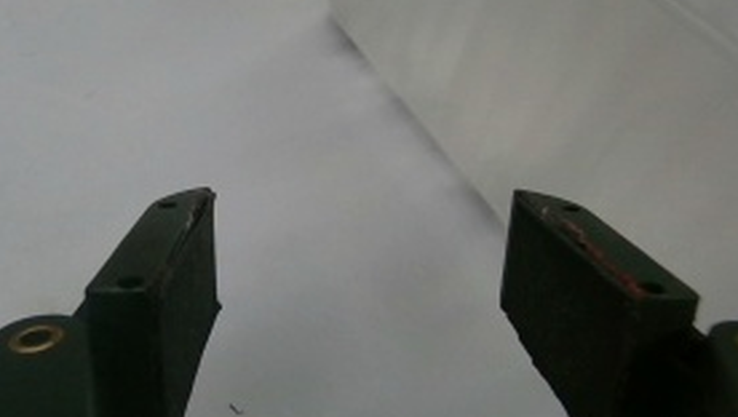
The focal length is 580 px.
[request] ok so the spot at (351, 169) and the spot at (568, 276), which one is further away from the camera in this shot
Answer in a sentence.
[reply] The spot at (351, 169) is the more distant one.
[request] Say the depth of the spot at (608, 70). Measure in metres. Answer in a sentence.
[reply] Its depth is about 0.126m.
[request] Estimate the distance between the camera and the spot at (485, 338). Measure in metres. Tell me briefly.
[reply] Approximately 0.166m.
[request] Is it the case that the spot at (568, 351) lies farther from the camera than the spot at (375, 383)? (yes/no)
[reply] no
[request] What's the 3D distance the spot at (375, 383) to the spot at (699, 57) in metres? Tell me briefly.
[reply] Looks like 0.103m.
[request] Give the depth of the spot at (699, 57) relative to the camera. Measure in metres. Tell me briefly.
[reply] Maybe 0.108m.
